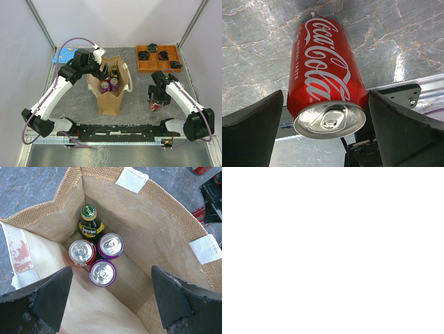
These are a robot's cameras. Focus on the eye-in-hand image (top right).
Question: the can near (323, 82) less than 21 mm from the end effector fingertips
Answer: no

